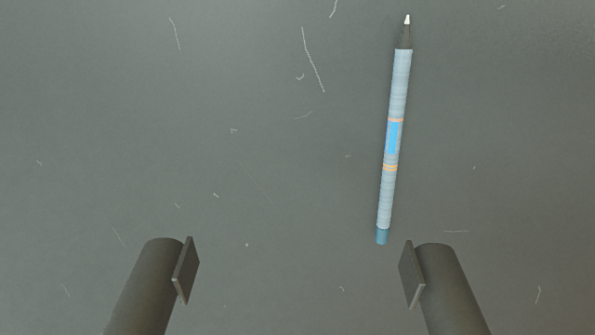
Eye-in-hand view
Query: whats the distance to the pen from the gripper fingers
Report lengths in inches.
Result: 3.9 inches
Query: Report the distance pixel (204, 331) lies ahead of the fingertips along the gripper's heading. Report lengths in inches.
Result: 3.0 inches
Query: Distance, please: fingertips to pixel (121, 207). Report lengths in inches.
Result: 7.7 inches
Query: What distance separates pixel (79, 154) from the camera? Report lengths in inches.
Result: 8.8 inches
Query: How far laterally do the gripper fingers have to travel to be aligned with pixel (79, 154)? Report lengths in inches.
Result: 6.0 inches left
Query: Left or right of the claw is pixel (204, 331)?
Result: left
